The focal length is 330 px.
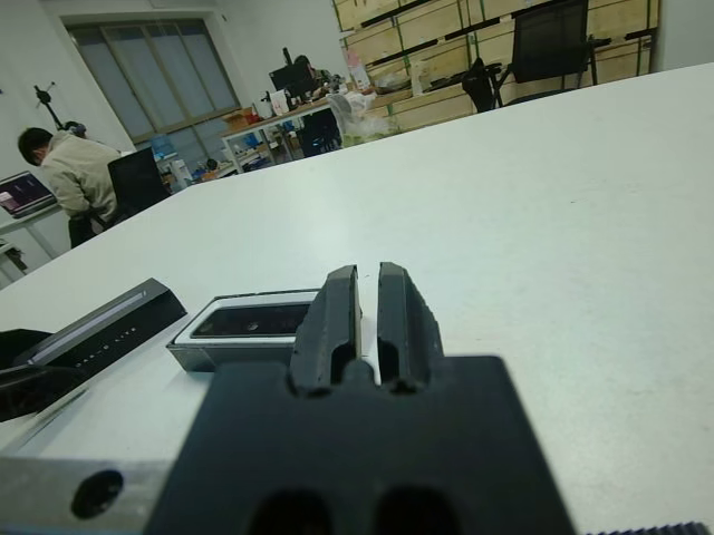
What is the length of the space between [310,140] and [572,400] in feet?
11.388

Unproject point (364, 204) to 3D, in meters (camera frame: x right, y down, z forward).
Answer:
(-0.005, -0.090, 0.365)

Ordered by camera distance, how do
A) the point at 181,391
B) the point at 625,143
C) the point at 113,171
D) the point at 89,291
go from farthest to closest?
the point at 113,171 > the point at 89,291 > the point at 625,143 > the point at 181,391

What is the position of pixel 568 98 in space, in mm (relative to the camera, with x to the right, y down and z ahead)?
(293, -275, 482)

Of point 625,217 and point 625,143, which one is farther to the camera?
point 625,143

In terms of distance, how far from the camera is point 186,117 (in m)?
4.122

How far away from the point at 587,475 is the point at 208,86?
5.519m

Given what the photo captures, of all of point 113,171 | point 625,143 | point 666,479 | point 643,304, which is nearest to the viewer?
point 666,479

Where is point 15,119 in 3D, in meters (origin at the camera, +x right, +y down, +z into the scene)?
(-2.824, -1.330, 2.506)

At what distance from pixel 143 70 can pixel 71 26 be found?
72.6 cm

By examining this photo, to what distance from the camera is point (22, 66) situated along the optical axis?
2.544 metres

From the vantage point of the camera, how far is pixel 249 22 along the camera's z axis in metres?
3.906

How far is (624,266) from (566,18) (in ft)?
7.965

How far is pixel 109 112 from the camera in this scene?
316.9 cm

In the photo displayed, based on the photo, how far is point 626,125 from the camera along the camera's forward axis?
1.084 feet

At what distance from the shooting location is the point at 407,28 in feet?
8.025

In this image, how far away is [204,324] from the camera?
199 mm

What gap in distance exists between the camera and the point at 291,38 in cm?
369.3

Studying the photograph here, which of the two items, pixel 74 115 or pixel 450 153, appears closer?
pixel 450 153

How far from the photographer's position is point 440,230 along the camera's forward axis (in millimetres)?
261

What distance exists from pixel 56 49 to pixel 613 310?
4404 mm

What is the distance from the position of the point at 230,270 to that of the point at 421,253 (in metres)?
0.191

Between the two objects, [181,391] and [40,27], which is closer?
[181,391]
